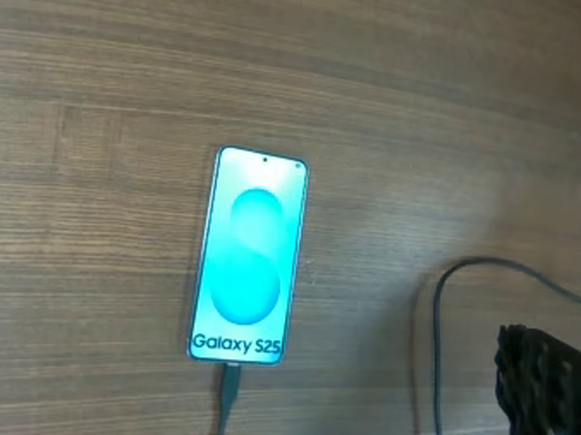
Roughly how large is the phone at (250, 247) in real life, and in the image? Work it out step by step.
Physical size ≈ 14.6 cm
Opposite edges: (234, 362), (264, 153)
Apparent size = √((264 − 234)² + (362 − 153)²) = 211 px
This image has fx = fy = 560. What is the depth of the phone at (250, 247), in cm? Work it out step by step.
Distance = focal length × physical size ÷ apparent size = 560 × 14.6 ÷ 211 = 38.7 cm
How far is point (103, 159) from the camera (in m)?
0.37
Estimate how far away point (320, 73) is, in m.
0.43
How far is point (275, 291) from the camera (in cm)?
39.5
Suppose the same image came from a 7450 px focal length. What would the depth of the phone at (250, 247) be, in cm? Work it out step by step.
Distance = focal length × physical size ÷ apparent size = 7450 × 14.6 ÷ 211 = 515.5 cm
